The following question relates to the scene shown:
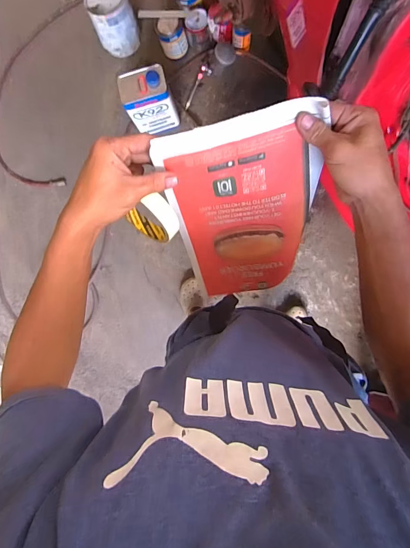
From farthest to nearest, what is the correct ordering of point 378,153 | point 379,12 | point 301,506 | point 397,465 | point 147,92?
point 147,92, point 379,12, point 378,153, point 397,465, point 301,506

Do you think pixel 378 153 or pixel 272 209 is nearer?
pixel 378 153

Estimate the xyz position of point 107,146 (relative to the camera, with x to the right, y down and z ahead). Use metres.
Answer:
(-0.090, -0.118, 0.312)

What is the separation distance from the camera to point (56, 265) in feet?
1.093

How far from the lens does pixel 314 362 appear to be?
0.376 metres

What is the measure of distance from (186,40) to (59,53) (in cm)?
66.4

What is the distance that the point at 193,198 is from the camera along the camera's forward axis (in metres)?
0.380

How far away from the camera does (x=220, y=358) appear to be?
343 millimetres

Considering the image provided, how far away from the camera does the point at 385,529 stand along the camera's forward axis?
197mm

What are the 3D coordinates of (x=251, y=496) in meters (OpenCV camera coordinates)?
(0.028, 0.135, 0.204)

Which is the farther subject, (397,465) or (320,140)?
(320,140)

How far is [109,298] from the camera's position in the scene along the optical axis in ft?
4.820

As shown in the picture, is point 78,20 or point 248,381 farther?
point 78,20

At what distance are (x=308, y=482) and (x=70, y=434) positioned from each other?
7.57 inches

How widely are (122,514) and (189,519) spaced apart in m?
0.039

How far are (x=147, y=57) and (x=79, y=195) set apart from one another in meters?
1.490

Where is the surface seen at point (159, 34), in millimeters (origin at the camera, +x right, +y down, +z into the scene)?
(-185, -984, 1388)

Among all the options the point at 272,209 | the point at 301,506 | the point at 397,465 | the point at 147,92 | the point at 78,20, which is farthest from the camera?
the point at 78,20

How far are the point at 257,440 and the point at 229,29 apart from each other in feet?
5.246

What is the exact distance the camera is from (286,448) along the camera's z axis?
24.1 cm

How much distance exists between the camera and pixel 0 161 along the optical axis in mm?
1560

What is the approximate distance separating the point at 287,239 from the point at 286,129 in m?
0.147

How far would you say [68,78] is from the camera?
163.7 cm
